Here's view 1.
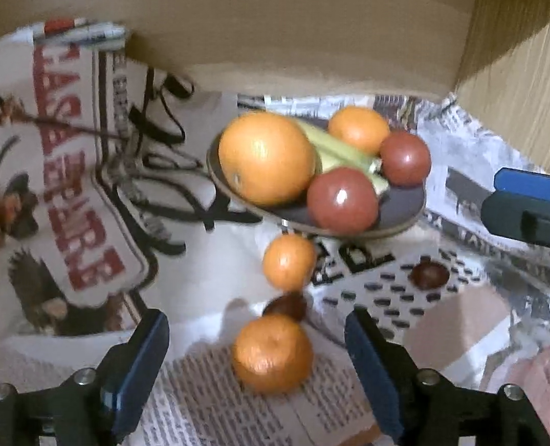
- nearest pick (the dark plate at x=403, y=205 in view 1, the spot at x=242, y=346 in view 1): spot at x=242, y=346 in view 1
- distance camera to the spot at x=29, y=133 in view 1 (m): 0.185
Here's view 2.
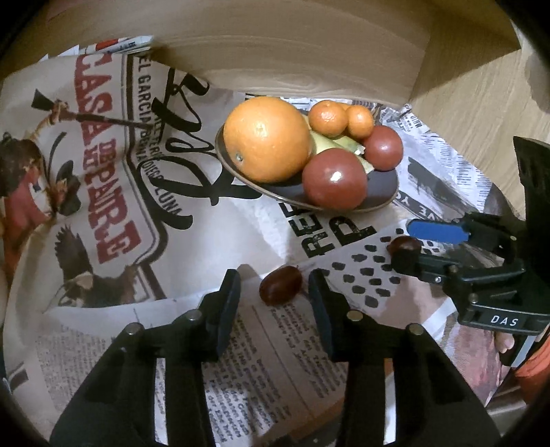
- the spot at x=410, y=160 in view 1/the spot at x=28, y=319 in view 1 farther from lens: spot at x=410, y=160 in view 1
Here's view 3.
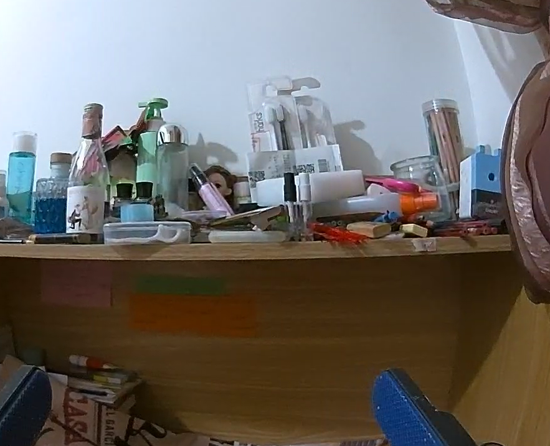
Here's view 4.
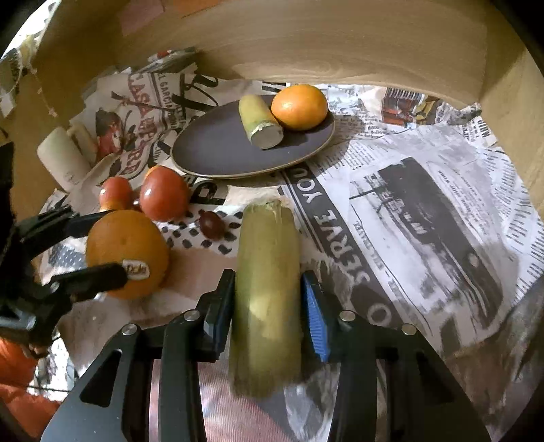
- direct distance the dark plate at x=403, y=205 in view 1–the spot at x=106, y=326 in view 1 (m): 0.236
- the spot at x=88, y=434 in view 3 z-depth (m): 0.439
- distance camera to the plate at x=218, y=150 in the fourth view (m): 0.228
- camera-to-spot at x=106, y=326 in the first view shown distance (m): 0.149
